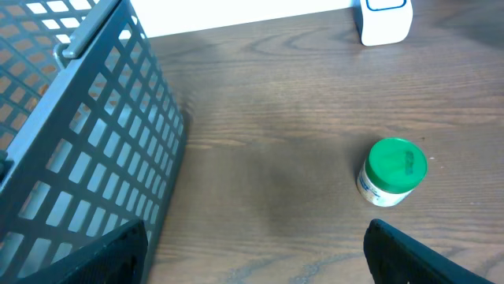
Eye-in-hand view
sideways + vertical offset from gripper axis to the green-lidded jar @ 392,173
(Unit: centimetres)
16.2 right, 9.1 down
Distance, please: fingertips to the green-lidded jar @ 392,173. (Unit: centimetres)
25.9
